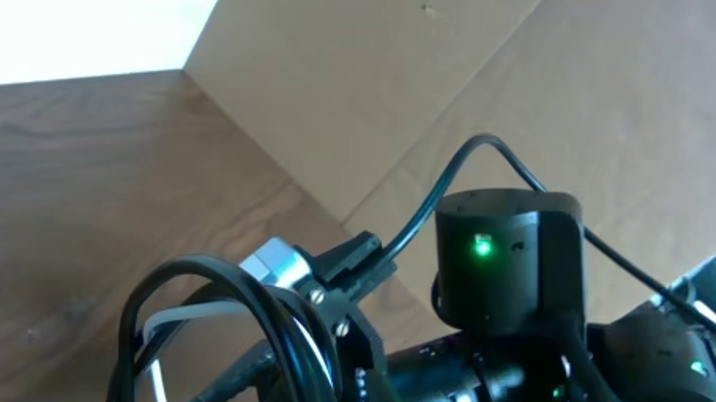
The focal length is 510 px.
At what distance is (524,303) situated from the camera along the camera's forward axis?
0.788 feet

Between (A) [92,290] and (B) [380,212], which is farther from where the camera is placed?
(B) [380,212]

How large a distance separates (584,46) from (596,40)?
16 mm

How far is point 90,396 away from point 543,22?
2.267ft

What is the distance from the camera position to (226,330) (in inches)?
22.96

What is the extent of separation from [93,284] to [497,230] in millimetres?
443

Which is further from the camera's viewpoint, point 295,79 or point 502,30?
point 295,79

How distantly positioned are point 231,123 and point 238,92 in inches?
2.27

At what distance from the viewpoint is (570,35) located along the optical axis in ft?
2.292

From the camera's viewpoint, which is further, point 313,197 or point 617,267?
point 313,197

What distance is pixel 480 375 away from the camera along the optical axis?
0.249m

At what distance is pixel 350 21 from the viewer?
2.617 feet

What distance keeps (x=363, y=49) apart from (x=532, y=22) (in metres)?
0.246

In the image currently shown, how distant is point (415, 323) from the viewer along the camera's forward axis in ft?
2.789

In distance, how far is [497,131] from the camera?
0.768m

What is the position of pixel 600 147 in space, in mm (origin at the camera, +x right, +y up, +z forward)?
(334, 74, 725)

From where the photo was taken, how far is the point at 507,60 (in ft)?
2.411

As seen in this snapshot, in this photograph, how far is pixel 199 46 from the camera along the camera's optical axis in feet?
2.984

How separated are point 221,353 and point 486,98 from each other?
50.7 centimetres

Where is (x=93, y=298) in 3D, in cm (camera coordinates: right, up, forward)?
(-26.7, -9.9, 50.1)

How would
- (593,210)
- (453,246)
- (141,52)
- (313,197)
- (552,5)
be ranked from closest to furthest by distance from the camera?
1. (453,246)
2. (552,5)
3. (593,210)
4. (141,52)
5. (313,197)

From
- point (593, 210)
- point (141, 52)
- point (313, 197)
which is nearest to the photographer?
point (593, 210)

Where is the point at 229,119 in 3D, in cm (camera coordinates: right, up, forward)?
(-23.5, 14.9, 92.8)
